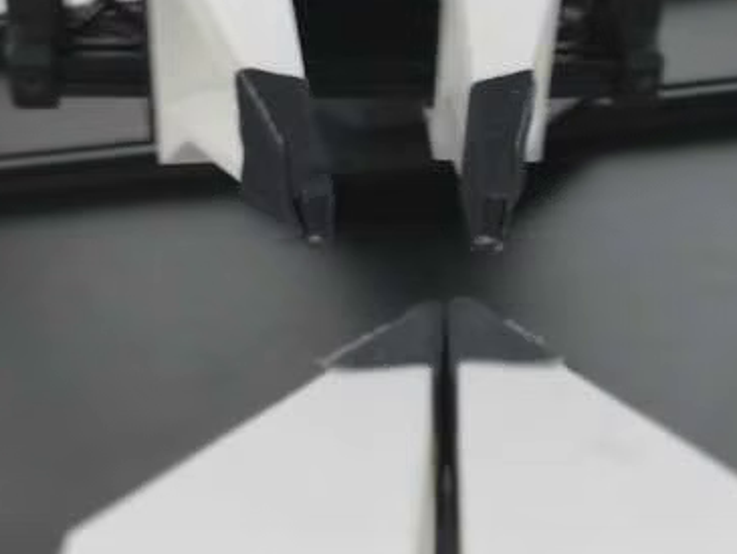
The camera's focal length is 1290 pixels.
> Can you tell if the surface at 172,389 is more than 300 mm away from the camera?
Yes.
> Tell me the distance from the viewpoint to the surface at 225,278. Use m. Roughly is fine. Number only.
0.63
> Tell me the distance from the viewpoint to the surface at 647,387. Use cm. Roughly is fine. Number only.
53
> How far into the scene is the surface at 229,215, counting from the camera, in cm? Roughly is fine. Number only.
67
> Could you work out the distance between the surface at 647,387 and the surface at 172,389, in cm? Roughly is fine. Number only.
20
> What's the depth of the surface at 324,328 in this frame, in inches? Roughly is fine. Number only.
23
